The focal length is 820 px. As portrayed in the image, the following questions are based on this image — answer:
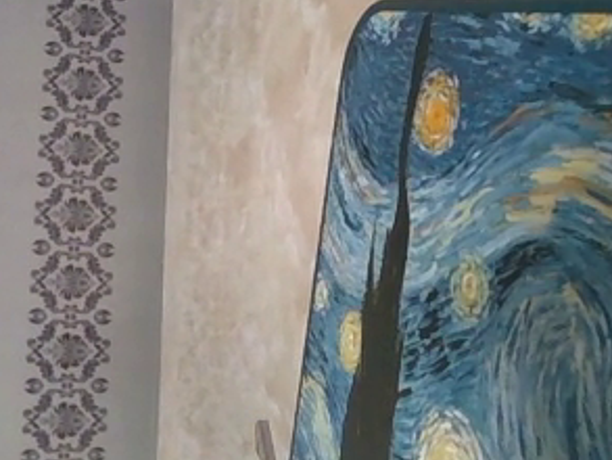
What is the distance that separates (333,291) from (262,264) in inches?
11.44

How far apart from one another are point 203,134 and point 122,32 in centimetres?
23.5

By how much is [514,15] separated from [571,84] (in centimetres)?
1.5

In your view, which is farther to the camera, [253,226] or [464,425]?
[253,226]

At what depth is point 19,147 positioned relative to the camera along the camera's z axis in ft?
2.355

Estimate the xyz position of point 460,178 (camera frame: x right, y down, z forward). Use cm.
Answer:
(2.2, -0.7, 11.6)

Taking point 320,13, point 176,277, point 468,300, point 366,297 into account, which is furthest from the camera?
point 176,277

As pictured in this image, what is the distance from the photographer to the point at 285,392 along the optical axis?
399 millimetres

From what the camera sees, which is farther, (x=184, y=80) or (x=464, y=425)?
(x=184, y=80)

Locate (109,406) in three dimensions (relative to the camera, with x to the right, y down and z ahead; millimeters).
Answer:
(-173, 156, 725)

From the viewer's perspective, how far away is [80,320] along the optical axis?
0.724m

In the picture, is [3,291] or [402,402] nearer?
[402,402]

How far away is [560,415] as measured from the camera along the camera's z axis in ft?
0.318

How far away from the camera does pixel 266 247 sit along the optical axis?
1.430ft

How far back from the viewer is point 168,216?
681 millimetres

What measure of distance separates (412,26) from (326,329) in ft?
0.192

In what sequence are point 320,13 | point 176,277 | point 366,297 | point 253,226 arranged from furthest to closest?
point 176,277 → point 253,226 → point 320,13 → point 366,297

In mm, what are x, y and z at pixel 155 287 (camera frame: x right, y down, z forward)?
(-137, 52, 749)

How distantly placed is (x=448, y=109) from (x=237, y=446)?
0.382 m

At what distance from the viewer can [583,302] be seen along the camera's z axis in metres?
0.094

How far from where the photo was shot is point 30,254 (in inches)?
28.10

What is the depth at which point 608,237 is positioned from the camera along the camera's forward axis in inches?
3.54
